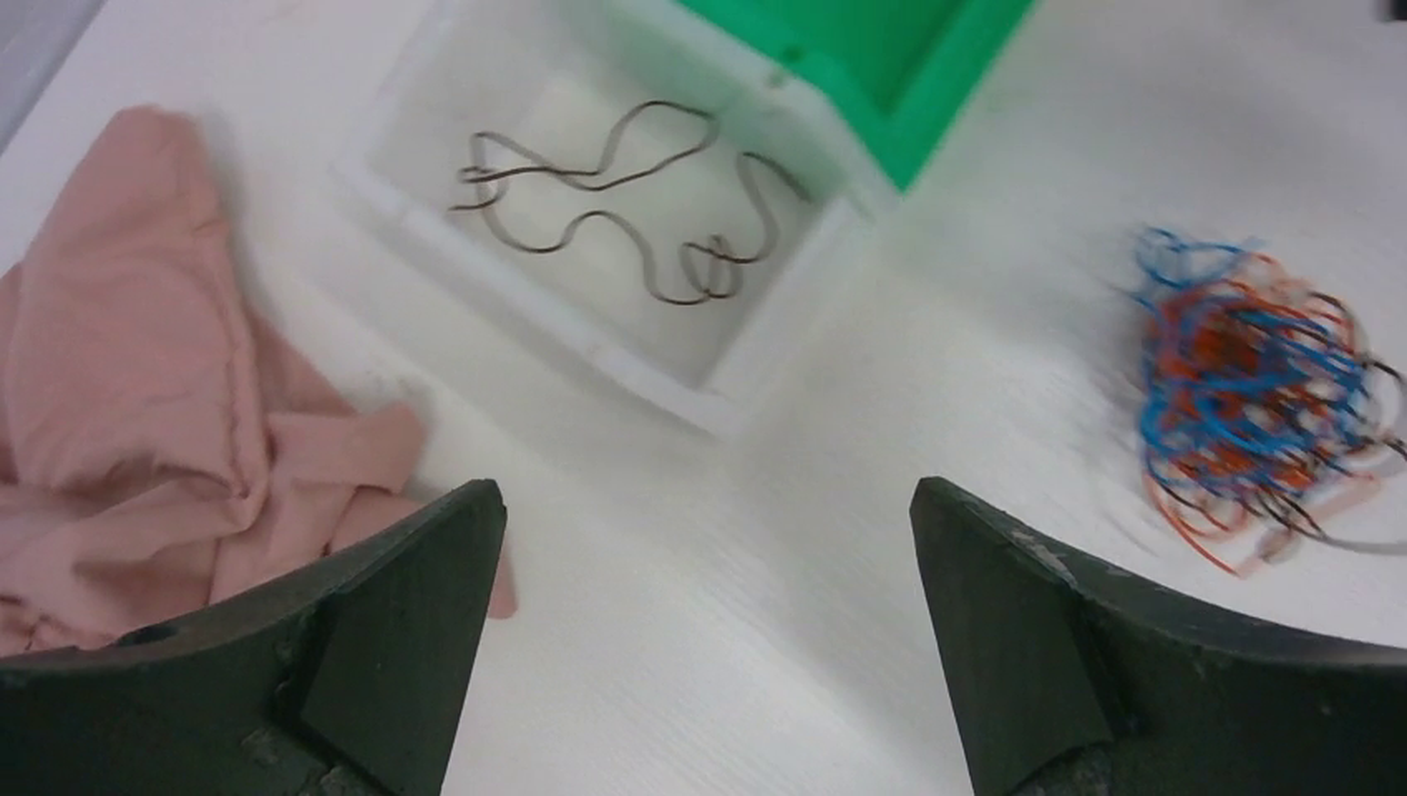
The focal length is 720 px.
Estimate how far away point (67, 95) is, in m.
0.370
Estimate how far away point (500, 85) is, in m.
0.306
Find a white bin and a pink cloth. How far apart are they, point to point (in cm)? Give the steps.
White bin: pixel (530, 70), depth ≈ 31.7 cm
Pink cloth: pixel (198, 471), depth ≈ 31.2 cm
Difference in the image plane ≈ 23.0 cm
Depth difference = 31.7 − 31.2 = 0.5 cm
Distance = √(difference in the image plane² + depth difference²) = √(23.0² + 0.5²) = 23.0 cm
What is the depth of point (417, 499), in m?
0.341
